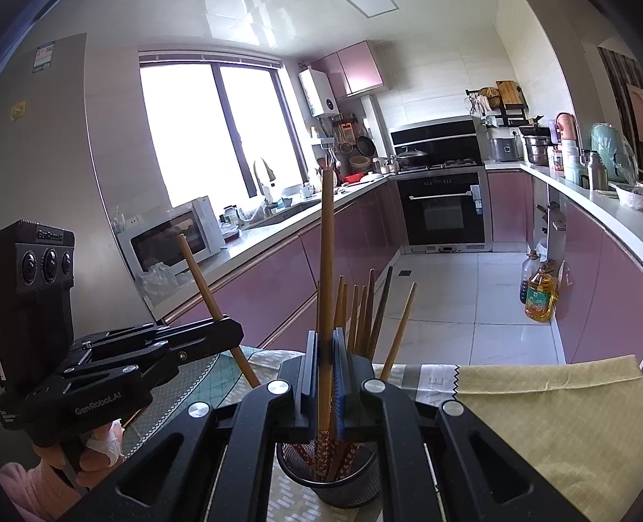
From the camera, how far is the surface at (338, 166)?
A: 4.3 m B: 2.4 m
-> B
Estimate how far the holder seen at (335, 486) lies from the surface at (396, 378) in the physical scene.
A: 0.1 m B: 0.2 m
-> B
Answer this for the image: the holder seen at (335, 486) closer to the camera than the surface at (187, 157)?
A: No B: Yes
-> B
What's the straight distance from the surface at (185, 362) over to the surface at (293, 246)?
A: 0.3 m B: 0.6 m C: 1.9 m D: 1.0 m
-> D
Could you estimate how much farther the surface at (220, 141) is from the camera than the surface at (396, 378)?
A: 1.3 m B: 1.9 m C: 0.9 m D: 0.6 m
-> A
What is the Euclidean distance between the surface at (415, 188) and the surface at (187, 157)?
A: 1.8 m B: 3.6 m
-> A
Depth ordering question: the surface at (185, 362) in front of the surface at (415, 188) relative to the camera?
A: No B: Yes
-> B
Estimate the distance from the camera to the surface at (293, 246).
A: 0.7 m B: 1.8 m C: 1.2 m D: 0.5 m
-> C
